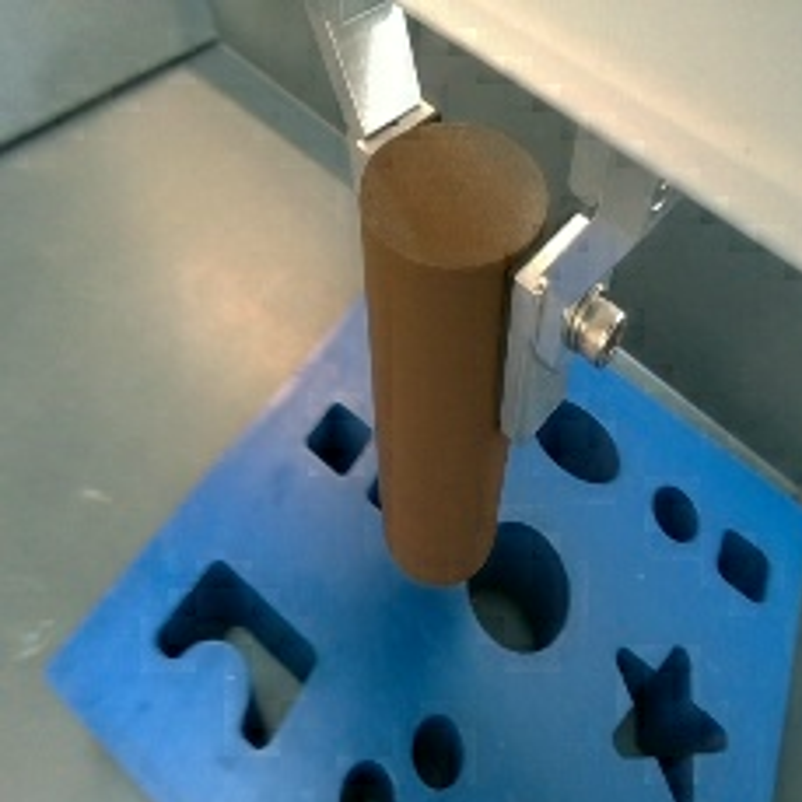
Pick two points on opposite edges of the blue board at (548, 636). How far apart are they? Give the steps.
True span ≈ 26.1 cm
Edge pixels: (126, 571), (790, 674)
Span in the image = √((790 − 126)² + (674 − 571)²) = 672 px
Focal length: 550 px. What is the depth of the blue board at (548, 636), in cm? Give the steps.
Distance from the camera = focal length × true span ÷ span in the image = 550 × 26.1 ÷ 672 = 21.4 cm
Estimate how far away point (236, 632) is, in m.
0.242
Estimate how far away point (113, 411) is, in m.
0.284
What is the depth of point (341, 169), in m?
0.401
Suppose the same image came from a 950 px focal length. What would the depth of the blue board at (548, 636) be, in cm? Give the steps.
Distance from the camera = focal length × true span ÷ span in the image = 950 × 26.1 ÷ 672 = 36.9 cm
